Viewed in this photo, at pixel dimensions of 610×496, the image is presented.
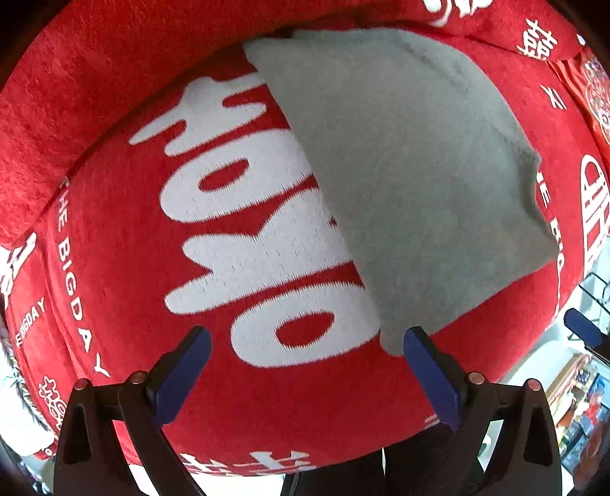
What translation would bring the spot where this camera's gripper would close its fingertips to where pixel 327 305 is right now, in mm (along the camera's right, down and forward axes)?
(16, -1, 40)

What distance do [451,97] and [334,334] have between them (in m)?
0.258

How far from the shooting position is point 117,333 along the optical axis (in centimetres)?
17.3

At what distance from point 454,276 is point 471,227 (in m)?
0.047

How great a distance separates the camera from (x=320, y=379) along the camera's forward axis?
172 millimetres

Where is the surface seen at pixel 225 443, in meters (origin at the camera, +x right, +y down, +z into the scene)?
(-0.082, 0.188, 0.175)

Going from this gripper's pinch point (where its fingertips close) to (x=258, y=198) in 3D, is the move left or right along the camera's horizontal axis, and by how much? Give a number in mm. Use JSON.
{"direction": "left", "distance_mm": 35}

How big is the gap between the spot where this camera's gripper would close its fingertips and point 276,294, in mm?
47

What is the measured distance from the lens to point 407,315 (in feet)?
0.543

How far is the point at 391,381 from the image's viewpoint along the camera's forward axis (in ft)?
0.564

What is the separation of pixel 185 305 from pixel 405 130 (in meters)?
0.236

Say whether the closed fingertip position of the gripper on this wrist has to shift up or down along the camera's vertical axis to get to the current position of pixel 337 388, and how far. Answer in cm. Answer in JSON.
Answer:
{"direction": "down", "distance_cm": 7.2}

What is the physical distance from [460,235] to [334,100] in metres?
0.156

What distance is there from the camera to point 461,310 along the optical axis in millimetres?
165

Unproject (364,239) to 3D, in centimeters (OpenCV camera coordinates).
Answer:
(4.3, -1.5, 16.7)

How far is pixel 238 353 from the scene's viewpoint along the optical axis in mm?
172

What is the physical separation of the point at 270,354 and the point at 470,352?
0.184 meters

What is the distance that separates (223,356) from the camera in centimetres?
17.2

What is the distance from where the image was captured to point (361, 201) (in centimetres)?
16.7

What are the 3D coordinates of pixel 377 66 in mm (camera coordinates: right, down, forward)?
(70, -189, 164)

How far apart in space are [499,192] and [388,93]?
5.61 inches

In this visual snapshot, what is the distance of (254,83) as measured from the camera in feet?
0.545
